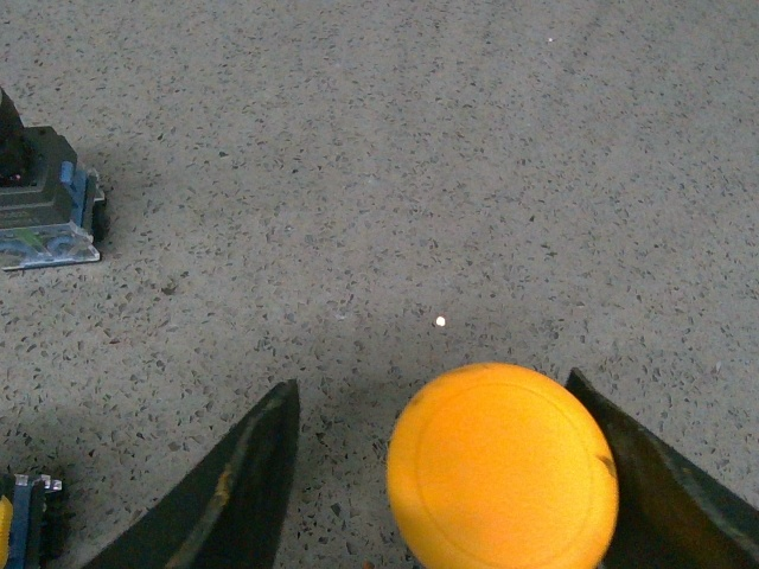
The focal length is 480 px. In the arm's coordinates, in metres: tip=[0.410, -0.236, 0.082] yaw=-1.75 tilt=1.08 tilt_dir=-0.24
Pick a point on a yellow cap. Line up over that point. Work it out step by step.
Yellow cap: pixel (502, 474)
Where the gripper would land: (386, 443)
Offset right in the picture ~ 0.006 m
Offset up in the picture ~ -0.024 m
Picture right, in the arm's axes = (cos(yaw), sin(yaw)) = (cos(-1.75), sin(-1.75)) = (-0.178, -0.984)
Picture up, in the arm's axes = (-sin(yaw), cos(yaw)) = (0.984, -0.178)
Move = offset right * picture right + offset up * picture up = 0.006 * (-0.178, -0.984) + (-0.024) * (0.984, -0.178) = (-0.025, -0.002) m
New position = tip + move = (0.410, -0.236) + (-0.025, -0.002) = (0.385, -0.238) m
Length of the move = sqrt((-0.025)**2 + (-0.002)**2) = 0.025 m
Already lined up (within 0.02 m)? 0.025 >= 0.02, so no
